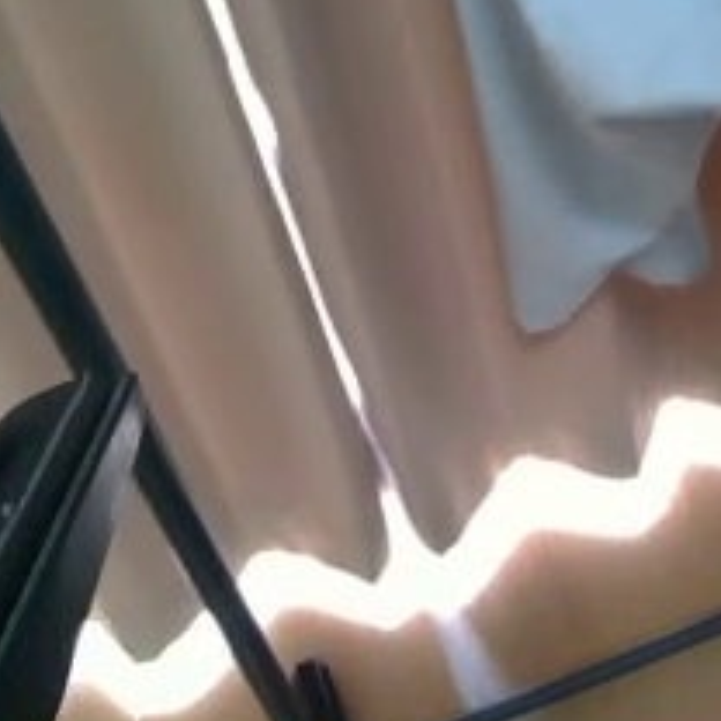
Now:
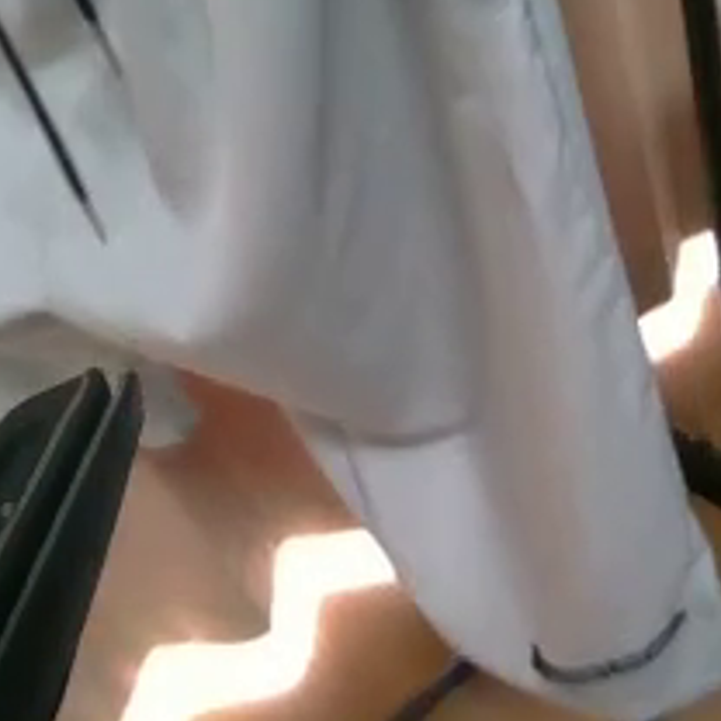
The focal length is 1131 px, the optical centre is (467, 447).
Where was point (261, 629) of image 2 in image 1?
[629, 473]
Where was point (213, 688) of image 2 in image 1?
[565, 511]
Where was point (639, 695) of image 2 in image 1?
out of view
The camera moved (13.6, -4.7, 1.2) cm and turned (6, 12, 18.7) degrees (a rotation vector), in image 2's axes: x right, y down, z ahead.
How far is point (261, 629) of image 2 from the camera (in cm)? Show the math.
In image 1: (629, 473)
Lens distortion: small
Without the rotation = (629, 473) rotated by (-6, -12, -18.7) degrees = (414, 575)
Disparity in x = 414 - 261 = 153 px
Pixels from centre = 414 - 467 = -53 px
Depth = (focal length * move right - pixels from centre * move ahead) / disparity = (1131 * 13.6 - (-53) * 1.2) / 153 = (15381.6 - (-63.6)) / 153 = 15445.2 / 153 = 100.9 cm
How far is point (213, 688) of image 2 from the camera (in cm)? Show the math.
In image 1: (565, 511)
Lens distortion: small
Without the rotation = (565, 511) rotated by (-6, -12, -18.7) degrees = (366, 633)
Disparity in x = 366 - 213 = 153 px
Pixels from centre = 366 - 467 = -101 px
Depth = (focal length * move right - pixels from centre * move ahead) / disparity = (1131 * 13.6 - (-101) * 1.2) / 153 = (15381.6 - (-121.2)) / 153 = 15502.8 / 153 = 101.3 cm
